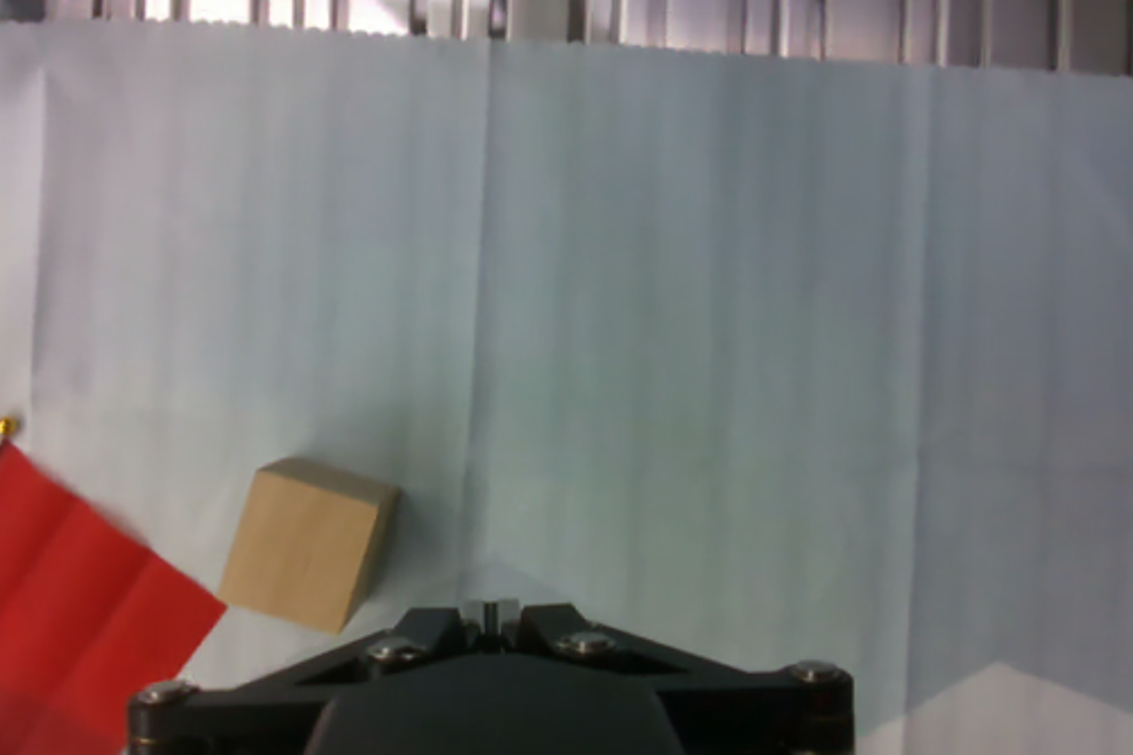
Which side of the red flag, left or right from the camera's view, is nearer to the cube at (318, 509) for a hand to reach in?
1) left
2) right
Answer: 2
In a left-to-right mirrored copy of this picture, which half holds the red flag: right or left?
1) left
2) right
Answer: 2
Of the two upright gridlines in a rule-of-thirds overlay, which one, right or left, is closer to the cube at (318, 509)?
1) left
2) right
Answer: 1
